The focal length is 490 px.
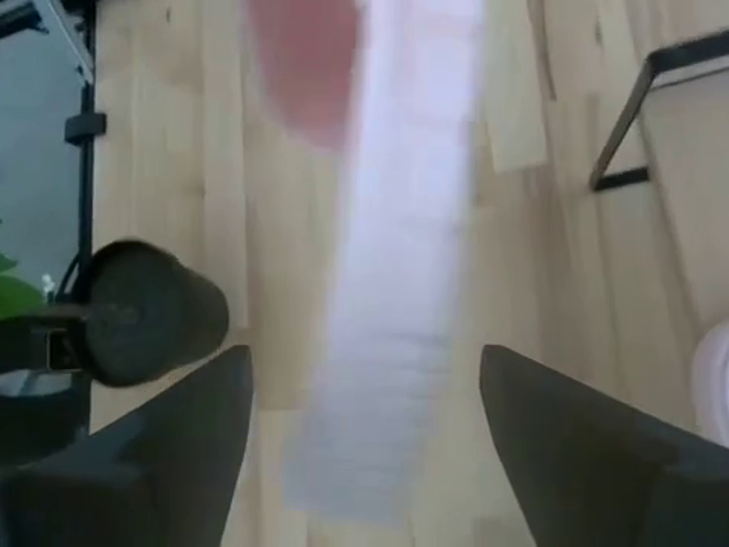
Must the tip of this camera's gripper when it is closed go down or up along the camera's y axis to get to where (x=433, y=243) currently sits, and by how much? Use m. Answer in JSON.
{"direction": "up", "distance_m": 0.026}

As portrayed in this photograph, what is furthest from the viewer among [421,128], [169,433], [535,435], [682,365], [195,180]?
[195,180]

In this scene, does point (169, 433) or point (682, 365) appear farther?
point (682, 365)

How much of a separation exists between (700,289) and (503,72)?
0.862 ft

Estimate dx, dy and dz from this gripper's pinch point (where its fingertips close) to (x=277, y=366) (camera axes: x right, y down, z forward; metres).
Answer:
(-0.083, 0.066, 0.336)

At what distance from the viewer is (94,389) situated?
501 millimetres

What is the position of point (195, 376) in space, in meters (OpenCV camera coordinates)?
(-0.030, 0.018, 0.085)

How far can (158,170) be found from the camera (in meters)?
0.516

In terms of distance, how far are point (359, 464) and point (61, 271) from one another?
1.818 feet

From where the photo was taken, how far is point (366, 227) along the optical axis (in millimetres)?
106

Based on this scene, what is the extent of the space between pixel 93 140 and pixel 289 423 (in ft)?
1.309

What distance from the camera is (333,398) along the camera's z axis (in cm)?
10.1

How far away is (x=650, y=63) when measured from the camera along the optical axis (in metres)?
0.222

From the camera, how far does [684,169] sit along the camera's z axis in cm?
24.0

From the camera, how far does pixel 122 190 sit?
0.528 metres

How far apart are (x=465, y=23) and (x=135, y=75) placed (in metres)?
0.551

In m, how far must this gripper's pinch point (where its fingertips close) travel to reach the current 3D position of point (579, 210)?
0.331

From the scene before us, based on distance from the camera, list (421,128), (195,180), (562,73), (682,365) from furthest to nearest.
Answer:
(195,180) > (562,73) > (682,365) > (421,128)

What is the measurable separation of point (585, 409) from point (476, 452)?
335 millimetres

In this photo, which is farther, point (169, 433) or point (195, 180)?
point (195, 180)

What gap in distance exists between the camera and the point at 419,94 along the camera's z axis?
0.355 ft

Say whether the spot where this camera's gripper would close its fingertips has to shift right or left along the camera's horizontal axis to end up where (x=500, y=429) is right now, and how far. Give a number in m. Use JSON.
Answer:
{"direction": "right", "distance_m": 0.024}

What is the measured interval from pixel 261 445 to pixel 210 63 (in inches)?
15.57

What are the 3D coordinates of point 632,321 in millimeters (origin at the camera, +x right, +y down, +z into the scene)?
(192, 35, 369)

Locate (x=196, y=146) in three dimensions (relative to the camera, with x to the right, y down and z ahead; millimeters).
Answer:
(-177, -133, 507)

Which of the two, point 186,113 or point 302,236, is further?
point 186,113

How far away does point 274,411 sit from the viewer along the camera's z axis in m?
0.440
